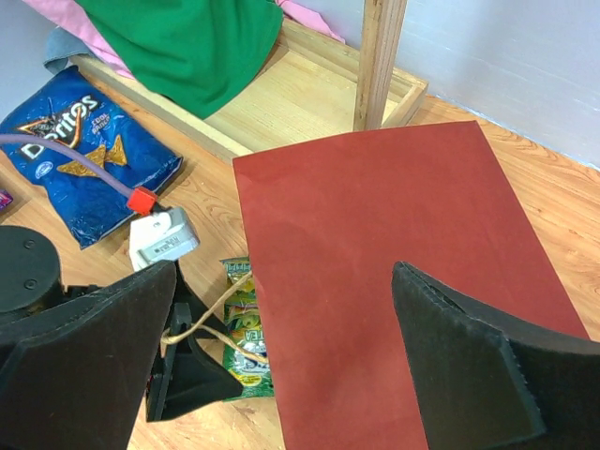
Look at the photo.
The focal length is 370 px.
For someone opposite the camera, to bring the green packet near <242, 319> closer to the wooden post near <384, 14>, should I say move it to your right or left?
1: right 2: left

2

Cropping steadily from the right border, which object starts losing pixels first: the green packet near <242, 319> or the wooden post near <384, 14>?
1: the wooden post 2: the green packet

1

